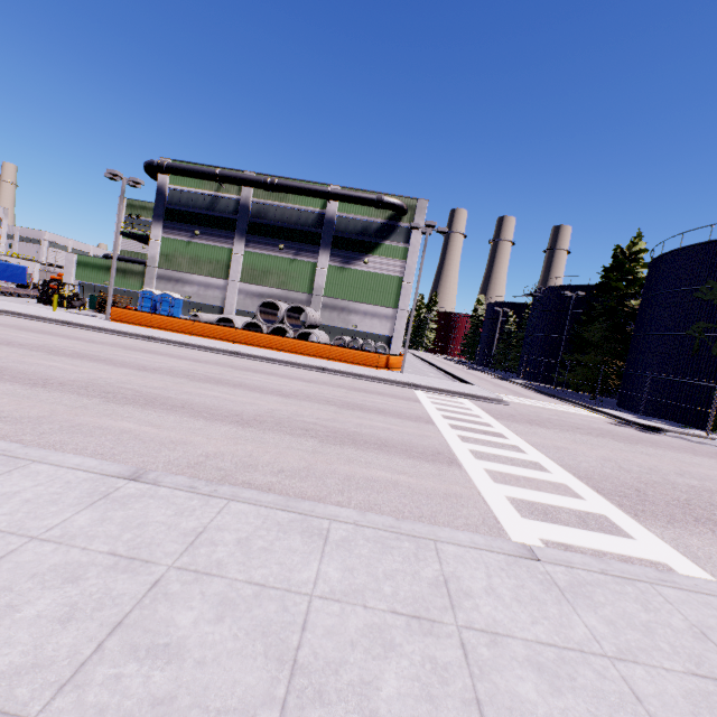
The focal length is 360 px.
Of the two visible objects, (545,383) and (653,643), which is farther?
(545,383)

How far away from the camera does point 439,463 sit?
7941 millimetres

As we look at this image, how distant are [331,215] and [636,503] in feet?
102

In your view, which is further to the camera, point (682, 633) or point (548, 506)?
point (548, 506)

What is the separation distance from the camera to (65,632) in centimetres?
237

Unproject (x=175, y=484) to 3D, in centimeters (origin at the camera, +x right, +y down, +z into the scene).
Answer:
(-228, 157, 446)

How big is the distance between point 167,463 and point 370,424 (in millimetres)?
5755

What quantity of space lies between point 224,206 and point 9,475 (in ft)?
112

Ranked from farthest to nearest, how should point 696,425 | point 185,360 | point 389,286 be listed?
point 389,286 → point 696,425 → point 185,360

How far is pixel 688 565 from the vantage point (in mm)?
5305

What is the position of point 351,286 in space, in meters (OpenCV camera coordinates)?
(-0.67, -6.69, 33.19)

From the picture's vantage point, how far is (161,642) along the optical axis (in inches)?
95.1

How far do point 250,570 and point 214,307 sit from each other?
34090mm

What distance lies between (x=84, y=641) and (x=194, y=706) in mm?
891

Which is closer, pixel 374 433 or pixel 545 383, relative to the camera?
pixel 374 433

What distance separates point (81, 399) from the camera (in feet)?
26.3

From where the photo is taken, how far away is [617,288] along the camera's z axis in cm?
3503

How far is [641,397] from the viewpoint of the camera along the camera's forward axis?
26.7m

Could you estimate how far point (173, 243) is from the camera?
3381 cm

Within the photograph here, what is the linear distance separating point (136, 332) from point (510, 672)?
23655mm

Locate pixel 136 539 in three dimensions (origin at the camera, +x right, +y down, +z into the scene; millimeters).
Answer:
(-2097, 1706, 3381)

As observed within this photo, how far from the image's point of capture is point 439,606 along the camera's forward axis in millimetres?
3201

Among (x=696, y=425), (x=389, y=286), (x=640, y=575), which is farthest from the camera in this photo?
(x=389, y=286)
